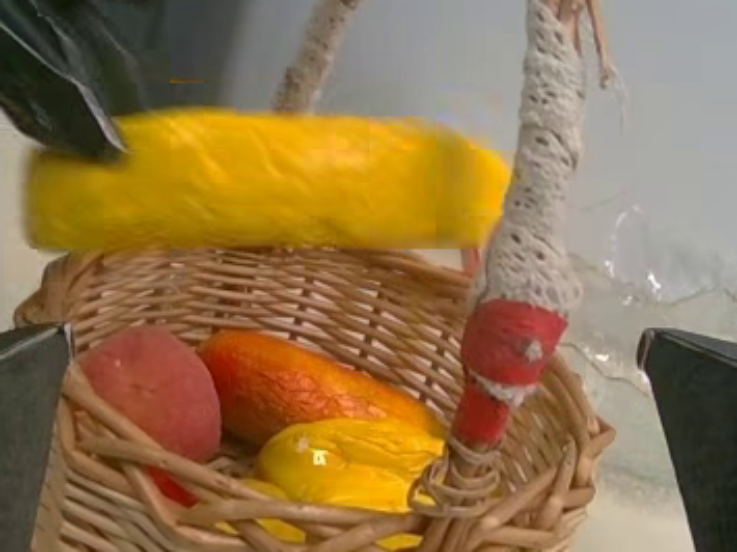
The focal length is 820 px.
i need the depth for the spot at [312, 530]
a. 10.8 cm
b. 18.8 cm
b.
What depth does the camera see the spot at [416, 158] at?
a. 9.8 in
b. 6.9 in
a.
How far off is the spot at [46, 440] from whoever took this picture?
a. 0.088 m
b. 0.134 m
a.
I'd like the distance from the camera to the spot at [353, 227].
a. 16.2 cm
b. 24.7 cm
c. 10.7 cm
b.
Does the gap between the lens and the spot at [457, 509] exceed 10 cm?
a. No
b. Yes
b.
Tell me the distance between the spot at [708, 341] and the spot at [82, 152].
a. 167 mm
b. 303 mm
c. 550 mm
a.
